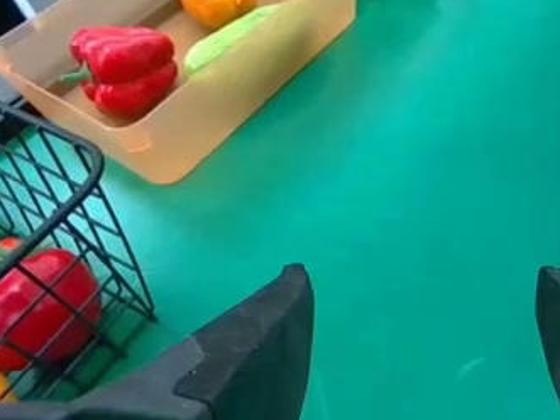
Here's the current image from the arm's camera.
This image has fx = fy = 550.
how far past the point at (127, 383) is the point at (241, 39), depth-wise
[A] 6.0 inches [B] 12.8 inches
-> B
Where along the depth axis is the point at (320, 356), counting from the camera?
[A] 12.0 inches [B] 3.3 inches [C] 6.3 inches
-> A
distance camera the point at (523, 173)
[A] 24.6 inches [B] 13.3 inches
-> B
Of the two, the point at (261, 110) and the point at (444, 185), which one is farther back?
[A] the point at (444, 185) [B] the point at (261, 110)
-> B
I'd like the distance from the camera to the point at (151, 309).
[A] 13.6 inches [B] 6.8 inches
-> A
Find the distance between the point at (151, 309) and the point at (127, 383).
[A] 16.2 inches [B] 8.0 inches [C] 23.0 inches [D] 11.4 inches
-> D
how far between the point at (320, 356) and the point at (261, 110)
[A] 17.3 inches [B] 8.3 inches
-> B
